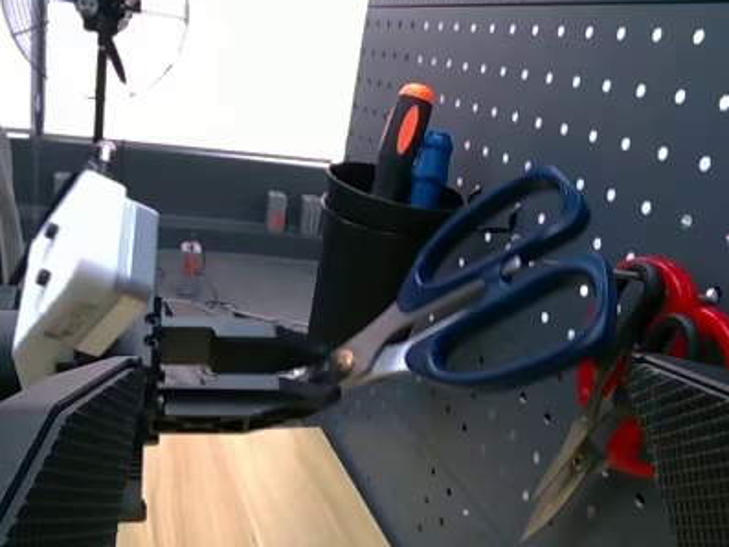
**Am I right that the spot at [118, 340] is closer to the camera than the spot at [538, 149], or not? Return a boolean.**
true

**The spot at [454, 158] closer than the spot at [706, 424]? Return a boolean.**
false

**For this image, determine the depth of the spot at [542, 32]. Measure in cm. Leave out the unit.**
38.6

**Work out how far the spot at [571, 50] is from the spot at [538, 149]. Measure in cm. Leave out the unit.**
4.9

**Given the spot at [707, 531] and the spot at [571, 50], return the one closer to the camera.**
spot at [707, 531]

